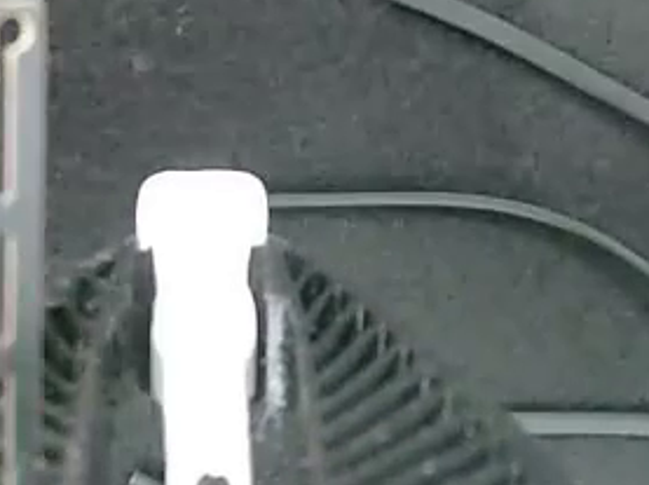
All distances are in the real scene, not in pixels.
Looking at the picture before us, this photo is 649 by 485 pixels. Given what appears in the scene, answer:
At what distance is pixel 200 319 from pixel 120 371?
14 mm

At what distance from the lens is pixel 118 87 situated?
0.179m

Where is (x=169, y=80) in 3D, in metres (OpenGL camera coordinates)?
(-0.027, 0.028, -0.180)

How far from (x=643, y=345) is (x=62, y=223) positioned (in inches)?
4.27

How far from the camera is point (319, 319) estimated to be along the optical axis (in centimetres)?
11.8

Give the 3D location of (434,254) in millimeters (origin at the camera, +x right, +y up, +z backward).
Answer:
(20, -2, -194)

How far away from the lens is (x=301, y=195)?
187mm

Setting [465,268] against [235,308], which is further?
[465,268]

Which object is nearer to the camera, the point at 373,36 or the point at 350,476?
the point at 350,476

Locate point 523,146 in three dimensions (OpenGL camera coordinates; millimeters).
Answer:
(36, 17, -192)

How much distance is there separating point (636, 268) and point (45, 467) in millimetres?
135

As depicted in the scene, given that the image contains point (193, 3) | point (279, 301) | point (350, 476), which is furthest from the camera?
point (193, 3)

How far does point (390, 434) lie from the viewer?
9.9 centimetres

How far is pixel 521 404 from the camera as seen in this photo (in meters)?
0.202

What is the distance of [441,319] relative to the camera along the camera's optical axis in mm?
197

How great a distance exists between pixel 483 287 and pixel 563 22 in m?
0.050

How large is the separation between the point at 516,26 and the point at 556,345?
5.9 centimetres

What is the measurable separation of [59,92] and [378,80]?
0.055m

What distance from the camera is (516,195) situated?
19.4cm

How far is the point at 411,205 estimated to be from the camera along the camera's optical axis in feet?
0.623

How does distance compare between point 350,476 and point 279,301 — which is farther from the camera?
point 279,301

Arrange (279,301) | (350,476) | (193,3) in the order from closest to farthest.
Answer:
1. (350,476)
2. (279,301)
3. (193,3)

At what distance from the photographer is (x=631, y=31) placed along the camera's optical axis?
19.1 cm
